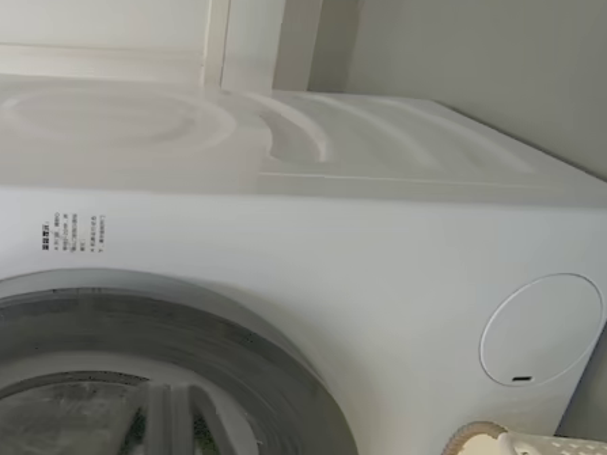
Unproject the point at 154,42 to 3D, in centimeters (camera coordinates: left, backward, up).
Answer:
(26.4, -118.5, 32.7)

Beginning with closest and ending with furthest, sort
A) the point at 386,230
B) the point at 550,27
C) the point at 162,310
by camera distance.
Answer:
the point at 162,310, the point at 386,230, the point at 550,27

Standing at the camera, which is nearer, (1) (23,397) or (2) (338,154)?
(1) (23,397)

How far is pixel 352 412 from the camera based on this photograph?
0.565 meters

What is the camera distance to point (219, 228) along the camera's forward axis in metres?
0.467

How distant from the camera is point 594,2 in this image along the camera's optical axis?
654mm

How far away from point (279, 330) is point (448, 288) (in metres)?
0.137

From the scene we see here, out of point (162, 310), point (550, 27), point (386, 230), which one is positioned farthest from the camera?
point (550, 27)

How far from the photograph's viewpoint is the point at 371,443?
1.916ft

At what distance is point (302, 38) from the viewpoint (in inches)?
45.62

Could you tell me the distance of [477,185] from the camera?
54.5 cm

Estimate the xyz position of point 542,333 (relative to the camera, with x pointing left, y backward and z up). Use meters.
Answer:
(-0.187, -0.578, -0.087)

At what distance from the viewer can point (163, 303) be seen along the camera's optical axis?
43.6cm

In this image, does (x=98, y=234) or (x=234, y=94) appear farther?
(x=234, y=94)

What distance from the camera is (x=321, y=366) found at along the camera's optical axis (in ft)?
1.764

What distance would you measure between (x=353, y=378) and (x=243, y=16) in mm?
836

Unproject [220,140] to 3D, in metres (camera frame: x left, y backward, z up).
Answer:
(0.071, -0.576, 0.073)

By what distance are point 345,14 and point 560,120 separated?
51.3 centimetres

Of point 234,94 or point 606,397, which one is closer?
point 606,397

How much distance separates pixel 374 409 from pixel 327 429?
7.8 centimetres

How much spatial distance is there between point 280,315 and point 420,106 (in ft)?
1.207

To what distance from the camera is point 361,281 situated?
0.514 metres

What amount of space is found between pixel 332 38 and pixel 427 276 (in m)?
0.684
